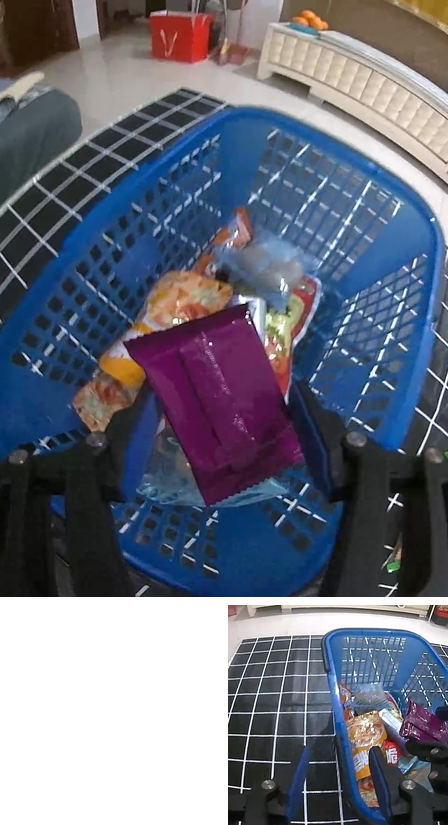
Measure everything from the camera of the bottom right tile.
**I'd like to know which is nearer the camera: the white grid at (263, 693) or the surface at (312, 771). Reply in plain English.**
Checking the white grid at (263, 693) against the surface at (312, 771), the one with less depth is the surface at (312, 771).

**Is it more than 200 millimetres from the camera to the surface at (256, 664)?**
Yes.

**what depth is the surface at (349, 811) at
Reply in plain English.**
The distance from the camera to the surface at (349, 811) is 237 millimetres.

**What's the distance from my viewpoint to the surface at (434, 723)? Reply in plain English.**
The surface at (434, 723) sits 187 millimetres from the camera.

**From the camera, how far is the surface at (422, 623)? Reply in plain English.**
In camera coordinates, the surface at (422, 623) has a depth of 1456 millimetres.

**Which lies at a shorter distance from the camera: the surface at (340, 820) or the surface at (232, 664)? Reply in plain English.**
Of the surface at (340, 820) and the surface at (232, 664), the shallower in depth is the surface at (340, 820).

